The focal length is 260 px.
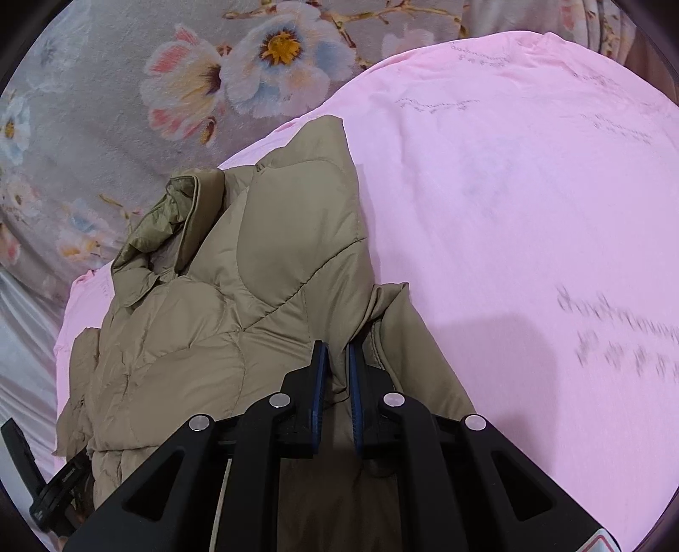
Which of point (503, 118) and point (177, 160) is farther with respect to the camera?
point (177, 160)

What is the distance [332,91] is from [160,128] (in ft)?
0.961

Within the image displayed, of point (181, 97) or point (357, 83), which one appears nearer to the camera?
point (181, 97)

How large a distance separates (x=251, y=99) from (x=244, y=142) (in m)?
0.082

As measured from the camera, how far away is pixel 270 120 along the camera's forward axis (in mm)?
364

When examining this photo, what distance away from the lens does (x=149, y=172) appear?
13.87 inches

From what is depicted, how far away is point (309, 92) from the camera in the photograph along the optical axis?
33.6cm

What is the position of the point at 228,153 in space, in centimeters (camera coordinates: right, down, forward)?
(-20.2, -23.2, 39.3)

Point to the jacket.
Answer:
[238,306]

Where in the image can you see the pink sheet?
[531,212]

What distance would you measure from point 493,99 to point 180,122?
480 mm

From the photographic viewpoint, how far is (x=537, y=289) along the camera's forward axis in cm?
16.2

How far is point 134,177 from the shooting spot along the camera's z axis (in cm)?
34.5

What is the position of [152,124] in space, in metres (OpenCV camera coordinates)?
(-0.308, -0.260, 0.282)

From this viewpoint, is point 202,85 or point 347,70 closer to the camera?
point 202,85

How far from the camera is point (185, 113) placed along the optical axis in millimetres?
295

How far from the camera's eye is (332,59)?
29.0 centimetres

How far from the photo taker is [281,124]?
37.6cm

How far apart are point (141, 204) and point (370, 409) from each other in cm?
56.7
